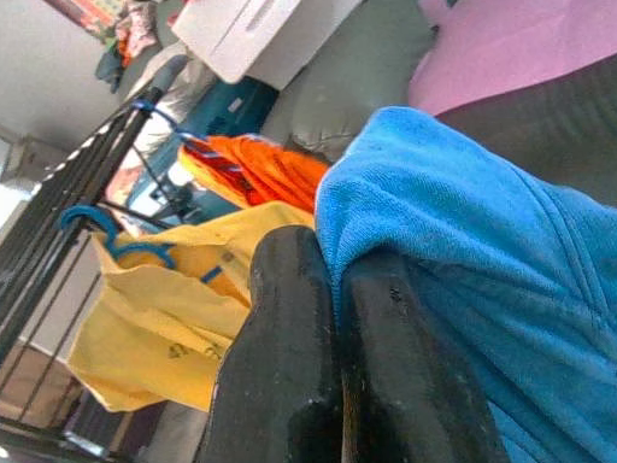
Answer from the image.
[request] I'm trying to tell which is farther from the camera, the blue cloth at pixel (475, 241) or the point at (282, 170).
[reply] That would be the point at (282, 170).
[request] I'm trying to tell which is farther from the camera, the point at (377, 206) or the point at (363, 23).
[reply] That would be the point at (363, 23).
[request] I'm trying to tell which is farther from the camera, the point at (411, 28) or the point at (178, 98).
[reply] That would be the point at (178, 98).
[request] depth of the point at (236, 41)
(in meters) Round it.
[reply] 1.04 m, roughly.
